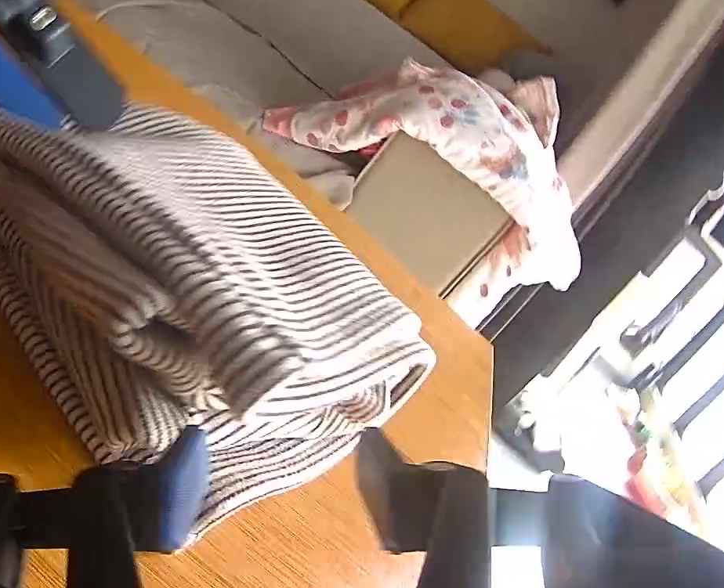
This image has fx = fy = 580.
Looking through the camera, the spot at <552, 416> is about 1860 millimetres away.
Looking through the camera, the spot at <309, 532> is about 215 millimetres away.
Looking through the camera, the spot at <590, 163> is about 1144 millimetres away.
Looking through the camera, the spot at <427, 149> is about 890 millimetres away.
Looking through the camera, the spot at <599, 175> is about 1144 millimetres away.
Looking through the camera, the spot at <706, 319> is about 3545 millimetres away.
